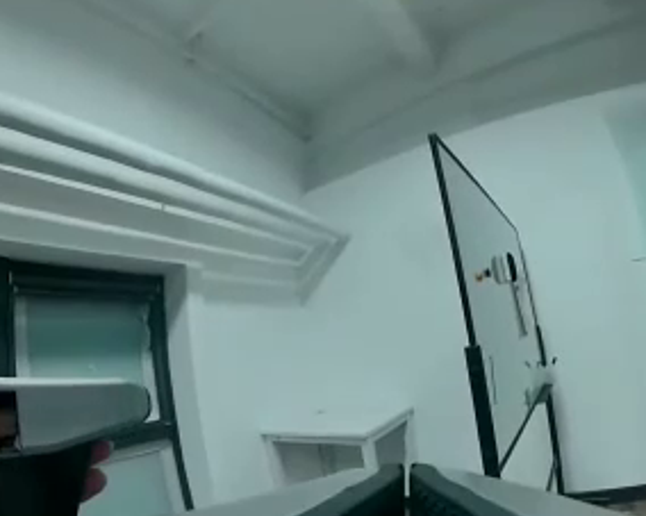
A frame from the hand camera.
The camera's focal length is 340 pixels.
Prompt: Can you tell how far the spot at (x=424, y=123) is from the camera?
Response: 2.53 m

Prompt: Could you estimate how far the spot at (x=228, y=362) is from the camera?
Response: 2.10 m

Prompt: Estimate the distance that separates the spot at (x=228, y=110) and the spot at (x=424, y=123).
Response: 1.48 m

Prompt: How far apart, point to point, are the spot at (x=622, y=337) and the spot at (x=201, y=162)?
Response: 2.77 m

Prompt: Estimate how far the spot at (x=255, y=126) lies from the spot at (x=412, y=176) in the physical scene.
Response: 1.33 m

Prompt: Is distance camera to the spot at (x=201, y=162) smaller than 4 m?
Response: Yep

